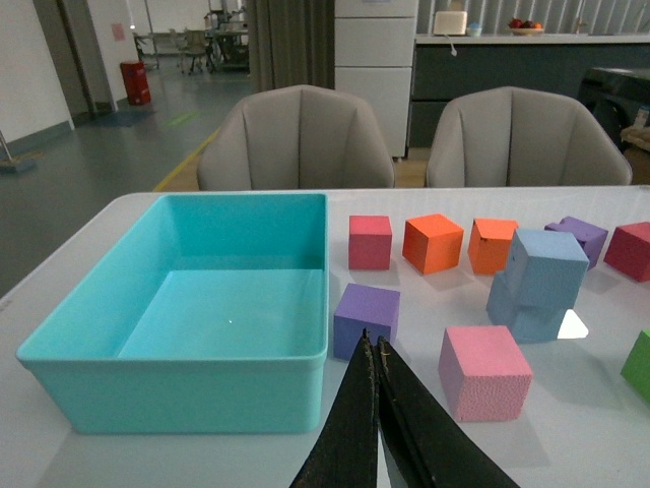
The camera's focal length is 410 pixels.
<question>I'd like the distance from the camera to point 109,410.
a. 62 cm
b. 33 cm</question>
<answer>b. 33 cm</answer>
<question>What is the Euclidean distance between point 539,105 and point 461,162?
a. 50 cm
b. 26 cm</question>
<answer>b. 26 cm</answer>
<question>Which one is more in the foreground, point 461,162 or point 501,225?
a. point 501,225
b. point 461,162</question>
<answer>a. point 501,225</answer>
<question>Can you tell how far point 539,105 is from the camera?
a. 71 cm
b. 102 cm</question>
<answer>b. 102 cm</answer>
